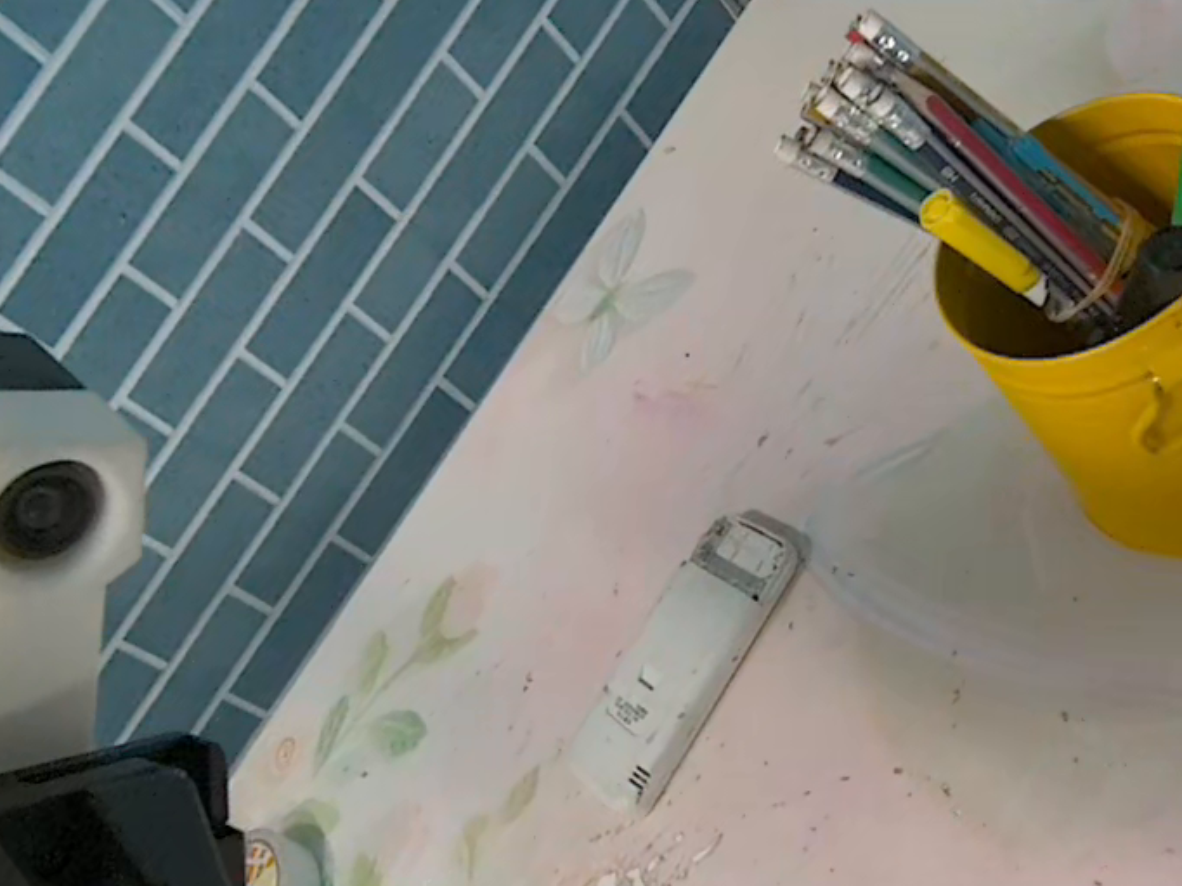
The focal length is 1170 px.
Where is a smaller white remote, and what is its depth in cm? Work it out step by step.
Position in the image: (678, 663)
Edge pixels: (599, 795), (769, 519)
Span in pixels = √((769 - 599)² + (795 - 519)²) = 324 px
True span ≈ 14.0 cm
Depth = focal length · true span / span in pixels = 1170 · 14.0 / 324 = 50.6 cm
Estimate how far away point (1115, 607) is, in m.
0.418
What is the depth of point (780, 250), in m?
0.636
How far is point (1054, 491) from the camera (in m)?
0.455
